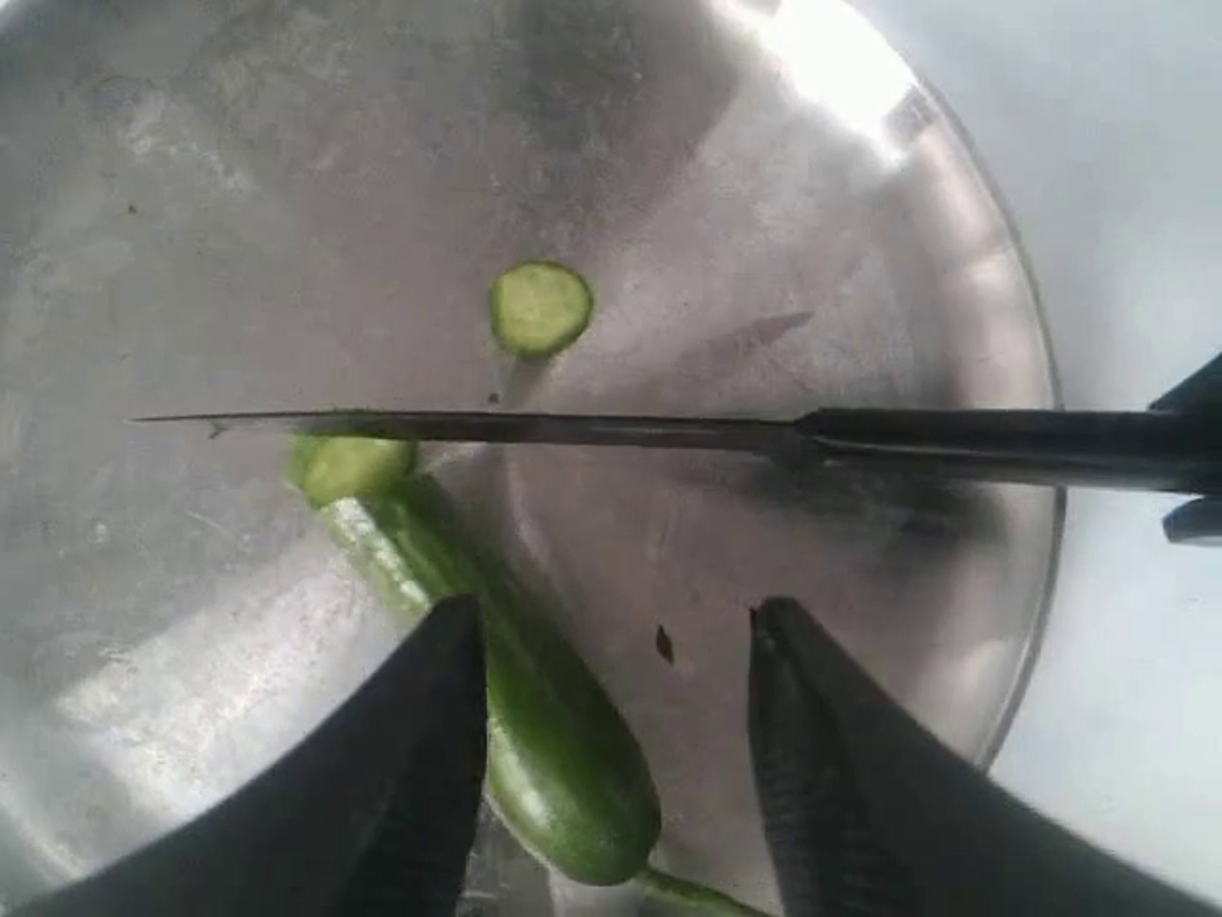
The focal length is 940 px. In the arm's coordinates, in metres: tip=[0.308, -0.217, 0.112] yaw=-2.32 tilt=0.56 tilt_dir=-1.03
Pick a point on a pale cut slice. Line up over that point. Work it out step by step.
Pale cut slice: at (541, 304)
Going straight down, the gripper lands at: (554, 638)
Error right in the image ≈ -0.003 m
Error up in the image ≈ 0.072 m
Image right, in the arm's axes = (cos(yaw), sin(yaw)) = (cos(-2.32), sin(-2.32)) = (-0.681, -0.732)
Image up, in the arm's axes = (-sin(yaw), cos(yaw)) = (0.732, -0.681)
Move = error right × image right + error up × image up = -0.003 × (-0.681, -0.732) + 0.072 × (0.732, -0.681) = (0.055, -0.047) m
Target = tip + move = (0.308, -0.217) + (0.055, -0.047) = (0.363, -0.264) m
Distance to move = √(0.055² + (-0.047)²) = 0.072 m
Already lined up (within 0.02 m)? 0.072 ≥ 0.02, so no
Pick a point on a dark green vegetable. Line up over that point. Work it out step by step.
Dark green vegetable: at (545, 717)
Going straight down, the gripper lands at: (554, 638)
Error right in the image ≈ -0.003 m
Error up in the image ≈ -0.013 m
Image right, in the arm's axes = (cos(yaw), sin(yaw)) = (cos(-2.32), sin(-2.32)) = (-0.681, -0.732)
Image up, in the arm's axes = (-sin(yaw), cos(yaw)) = (0.732, -0.681)
Move = error right × image right + error up × image up = -0.003 × (-0.681, -0.732) + (-0.013) × (0.732, -0.681) = (-0.007, 0.011) m
Target = tip + move = (0.308, -0.217) + (-0.007, 0.011) = (0.301, -0.206) m
Distance to move = √((-0.007)² + 0.011²) = 0.013 m
Already lined up (within 0.02 m)? 0.013 < 0.02, so yes
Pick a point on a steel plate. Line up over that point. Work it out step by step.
Steel plate: at (898, 211)
Going straight down, the gripper lands at: (554, 638)
Error right in the image ≈ 0.084 m
Error up in the image ≈ 0.100 m
Image right, in the arm's axes = (cos(yaw), sin(yaw)) = (cos(-2.32), sin(-2.32)) = (-0.681, -0.732)
Image up, in the arm's axes = (-sin(yaw), cos(yaw)) = (0.732, -0.681)
Move = error right × image right + error up × image up = 0.084 × (-0.681, -0.732) + 0.100 × (0.732, -0.681) = (0.016, -0.130) m
Target = tip + move = (0.308, -0.217) + (0.016, -0.130) = (0.324, -0.347) m
Distance to move = √(0.016² + (-0.130)²) = 0.131 m
Already lined up (within 0.02 m)? 0.131 ≥ 0.02, so no
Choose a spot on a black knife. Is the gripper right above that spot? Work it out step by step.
Black knife: at (518, 428)
Going straight down, the gripper lands at: (554, 638)
Error right in the image ≈ -0.007 m
Error up in the image ≈ 0.044 m
Image right, in the arm's axes = (cos(yaw), sin(yaw)) = (cos(-2.32), sin(-2.32)) = (-0.681, -0.732)
Image up, in the arm's axes = (-sin(yaw), cos(yaw)) = (0.732, -0.681)
Move = error right × image right + error up × image up = -0.007 × (-0.681, -0.732) + 0.044 × (0.732, -0.681) = (0.037, -0.025) m
Target = tip + move = (0.308, -0.217) + (0.037, -0.025) = (0.345, -0.242) m
Distance to move = √(0.037² + (-0.025)²) = 0.045 m
Lined up (within 0.02 m)? 0.045 ≥ 0.02, so no
